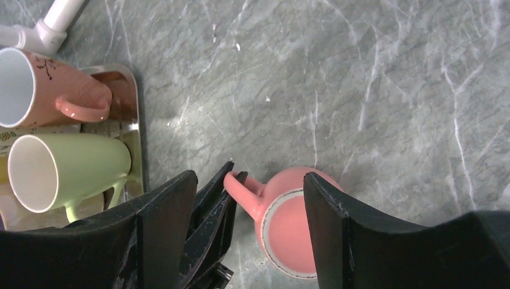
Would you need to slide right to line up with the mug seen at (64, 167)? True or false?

False.

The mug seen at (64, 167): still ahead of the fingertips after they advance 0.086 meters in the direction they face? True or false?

False.

